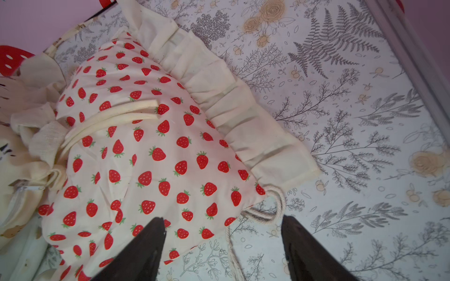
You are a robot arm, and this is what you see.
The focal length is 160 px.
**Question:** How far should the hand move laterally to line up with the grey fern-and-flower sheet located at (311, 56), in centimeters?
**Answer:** 14.1 centimeters right

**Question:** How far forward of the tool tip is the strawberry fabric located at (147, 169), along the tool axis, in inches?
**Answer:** 4.0 inches

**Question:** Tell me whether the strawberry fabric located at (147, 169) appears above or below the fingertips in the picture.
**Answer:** above

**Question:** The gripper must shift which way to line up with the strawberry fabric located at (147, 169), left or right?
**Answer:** left

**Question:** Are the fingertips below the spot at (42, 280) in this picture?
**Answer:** no

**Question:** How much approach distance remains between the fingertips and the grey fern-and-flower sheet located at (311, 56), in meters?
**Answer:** 0.219 meters

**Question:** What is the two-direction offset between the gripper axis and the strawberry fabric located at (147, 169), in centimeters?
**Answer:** 9.7 centimeters left, 3.4 centimeters down

